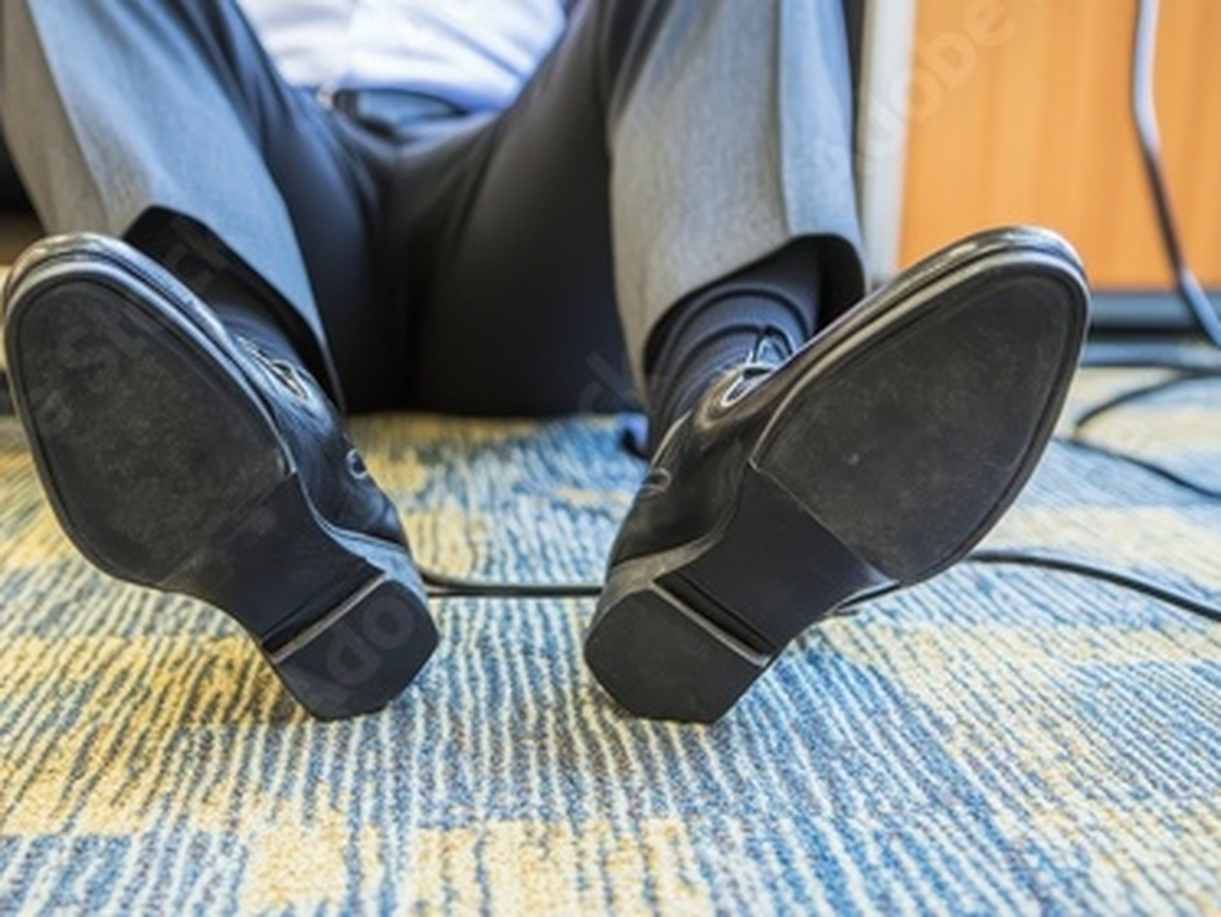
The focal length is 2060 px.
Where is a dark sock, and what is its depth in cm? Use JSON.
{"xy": [728, 335], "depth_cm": 108.0}
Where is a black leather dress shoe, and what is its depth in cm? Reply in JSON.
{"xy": [836, 473], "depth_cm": 87.0}
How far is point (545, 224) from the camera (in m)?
1.435
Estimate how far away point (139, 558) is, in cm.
89.1
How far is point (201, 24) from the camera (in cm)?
122.6
